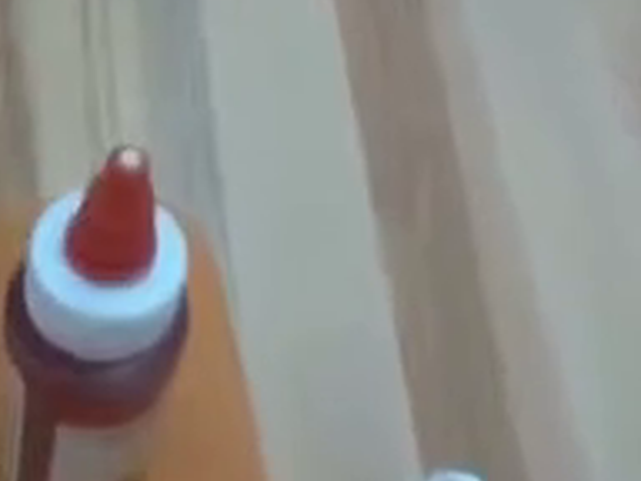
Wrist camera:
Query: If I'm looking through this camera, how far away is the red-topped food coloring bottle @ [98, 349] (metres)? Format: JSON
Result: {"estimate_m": 0.179}
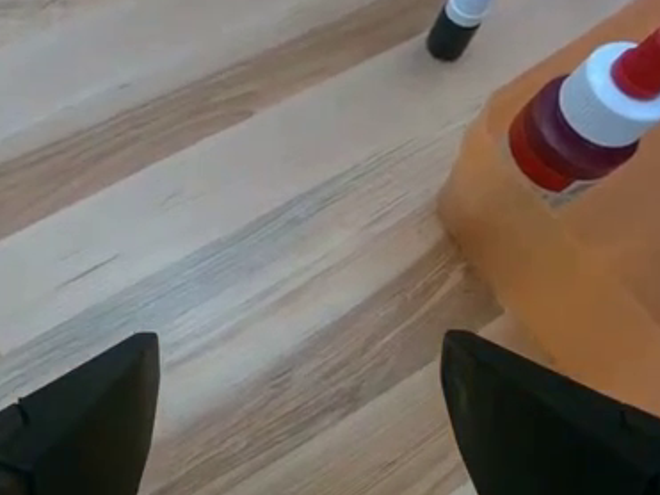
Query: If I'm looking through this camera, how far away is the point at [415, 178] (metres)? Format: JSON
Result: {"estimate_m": 0.267}
